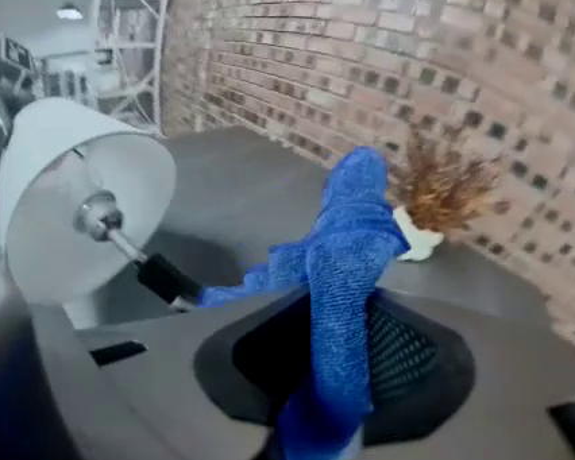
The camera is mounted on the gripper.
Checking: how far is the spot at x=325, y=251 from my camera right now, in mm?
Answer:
103 millimeters
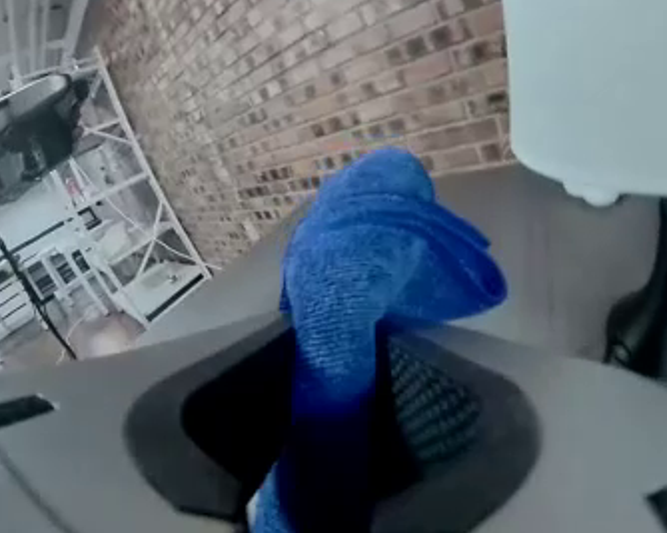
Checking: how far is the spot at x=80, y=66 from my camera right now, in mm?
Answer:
1344 millimeters
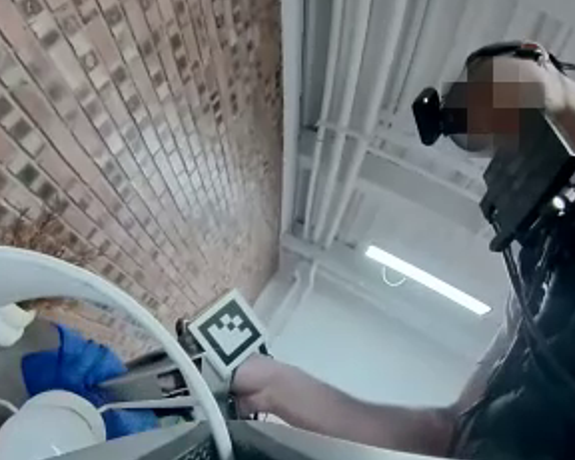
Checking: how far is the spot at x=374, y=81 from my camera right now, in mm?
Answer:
1696 millimeters
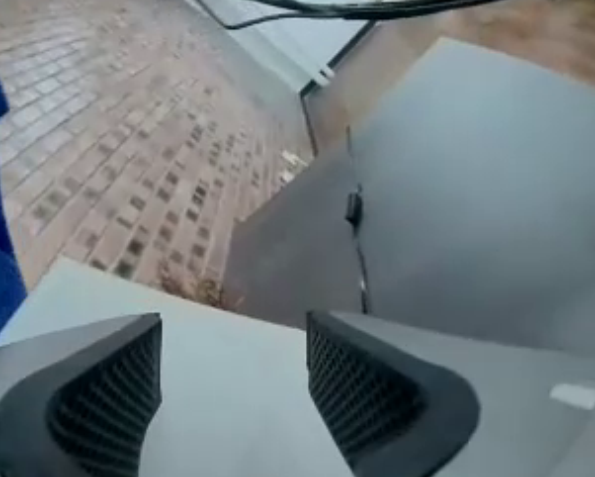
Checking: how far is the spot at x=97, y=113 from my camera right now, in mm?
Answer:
812 millimeters
